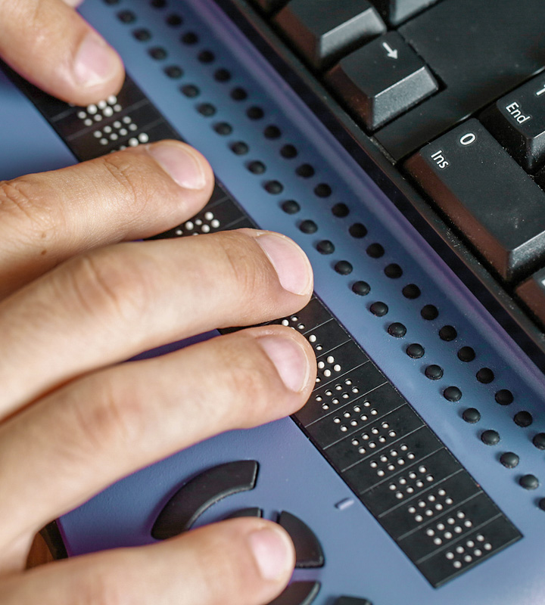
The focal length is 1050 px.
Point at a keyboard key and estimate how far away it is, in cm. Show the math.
Location: (381, 80)
Edge pixels: (334, 91), (428, 69)
Size in pixels = √((428 - 334)² + (91 - 69)²) = 97 px
Real size ≈ 2.0 cm
Depth = focal length · real size / size in pixels = 1050 · 2.0 / 97 = 21.6 cm
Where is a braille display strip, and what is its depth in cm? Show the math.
Location: (342, 380)
Edge pixels: (1, 66), (482, 557)
Size in pixels = √((482 - 1)² + (557 - 66)²) = 687 px
Real size ≈ 13.8 cm
Depth = focal length · real size / size in pixels = 1050 · 13.8 / 687 = 21.1 cm
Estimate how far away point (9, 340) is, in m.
0.20
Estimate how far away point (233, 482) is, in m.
0.21
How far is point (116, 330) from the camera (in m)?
0.20
